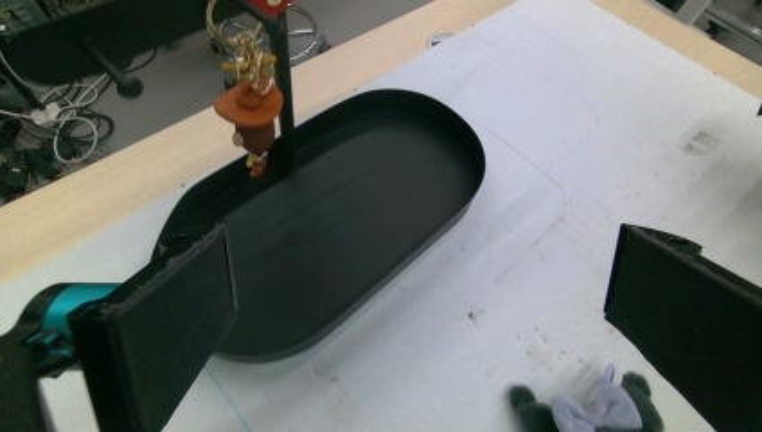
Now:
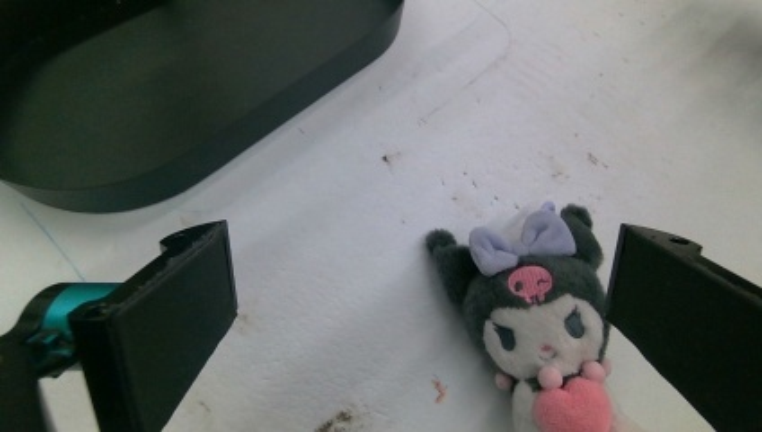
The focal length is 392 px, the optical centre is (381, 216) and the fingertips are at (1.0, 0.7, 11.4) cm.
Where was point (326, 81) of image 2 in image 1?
[423, 248]
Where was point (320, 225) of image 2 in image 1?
[423, 376]
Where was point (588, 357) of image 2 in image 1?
out of view
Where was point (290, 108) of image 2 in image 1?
[395, 271]
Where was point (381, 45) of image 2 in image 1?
[463, 212]
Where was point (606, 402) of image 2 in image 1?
out of view
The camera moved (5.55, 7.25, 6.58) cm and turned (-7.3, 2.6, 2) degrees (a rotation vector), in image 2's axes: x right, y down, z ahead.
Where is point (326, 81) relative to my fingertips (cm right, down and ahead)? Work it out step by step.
Same point in image 1: (423, 248)
Lens distortion: small
Corrected for the turn = (423, 248) rotated by (7.3, -2.6, -2) degrees = (405, 197)
Disparity in y = 197 - 81 = 116 px
Pixels from centre = 197 - 216 = -19 px
Depth = (focal length * move down - pixels from centre * move ahead) / disparity = (392 * 7.25 - (-19) * 6.58) / 116 = (2842 - (-125.02)) / 116 = 2967.02 / 116 = 25.6 cm
Right of the camera = (x - centre x) * depth / focal length = (326 - 381) * 25.6 / 392 = -3.6 cm
Down from the camera = (y - centre y) * depth / focal length = (81 - 216) * 25.6 / 392 = -8.8 cm
From the fingertips = (right, down, depth) - fingertips = (-3.6, -8.8, 25.6) - (1.0, 0.7, 11.4) = (-4.6, -9.5, 14.2) cm
Between the fingers? no
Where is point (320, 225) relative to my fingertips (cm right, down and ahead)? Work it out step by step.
Same point in image 1: (423, 376)
Lens distortion: small
Corrected for the turn = (423, 376) rotated by (7.3, -2.6, -2) degrees = (408, 319)
Disparity in y = 319 - 225 = 94 px
Pixels from centre = 319 - 216 = 103 px
Depth = (focal length * move down - pixels from centre * move ahead) / disparity = (392 * 7.25 - 103 * 6.58) / 94 = (2842 - 677.74) / 94 = 2164.26 / 94 = 23.0 cm
Right of the camera = (x - centre x) * depth / focal length = (320 - 381) * 23.0 / 392 = -3.6 cm
Down from the camera = (y - centre y) * depth / focal length = (225 - 216) * 23.0 / 392 = 0.5 cm
From the fingertips = (right, down, depth) - fingertips = (-3.6, 0.5, 23.0) - (1.0, 0.7, 11.4) = (-4.6, -0.2, 11.6) cm
Between the fingers? no
